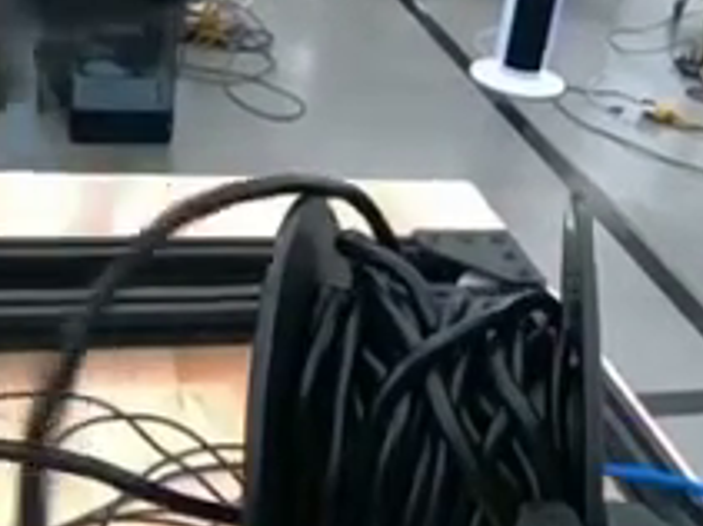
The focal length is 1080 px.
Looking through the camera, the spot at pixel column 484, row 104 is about 3.23 m away.
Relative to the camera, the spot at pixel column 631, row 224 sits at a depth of 2.64 m.
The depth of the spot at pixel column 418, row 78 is 3.35 m.
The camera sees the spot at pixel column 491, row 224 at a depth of 0.68 m.
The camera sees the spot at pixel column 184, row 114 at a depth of 2.85 m.
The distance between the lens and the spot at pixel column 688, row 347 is 2.16 m.
